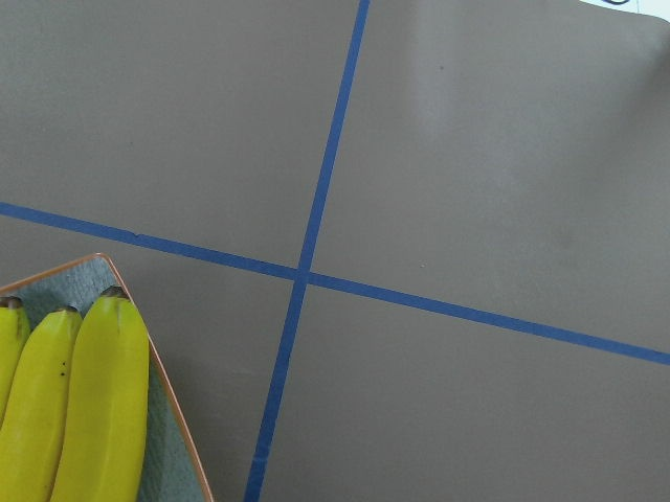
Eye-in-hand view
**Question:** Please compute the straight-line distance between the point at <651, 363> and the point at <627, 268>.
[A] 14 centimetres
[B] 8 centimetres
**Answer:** [B] 8 centimetres

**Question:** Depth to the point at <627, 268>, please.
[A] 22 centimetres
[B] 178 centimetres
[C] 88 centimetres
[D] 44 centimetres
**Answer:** [D] 44 centimetres

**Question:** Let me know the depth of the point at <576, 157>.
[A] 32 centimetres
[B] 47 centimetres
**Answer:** [B] 47 centimetres

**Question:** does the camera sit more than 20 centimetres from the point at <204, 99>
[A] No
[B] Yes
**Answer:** [B] Yes

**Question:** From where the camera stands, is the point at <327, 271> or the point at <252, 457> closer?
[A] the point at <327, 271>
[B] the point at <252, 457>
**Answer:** [B] the point at <252, 457>

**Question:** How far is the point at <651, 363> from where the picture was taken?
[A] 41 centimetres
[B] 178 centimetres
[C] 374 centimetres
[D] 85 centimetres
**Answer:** [A] 41 centimetres

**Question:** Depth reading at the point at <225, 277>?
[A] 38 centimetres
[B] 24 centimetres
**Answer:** [A] 38 centimetres

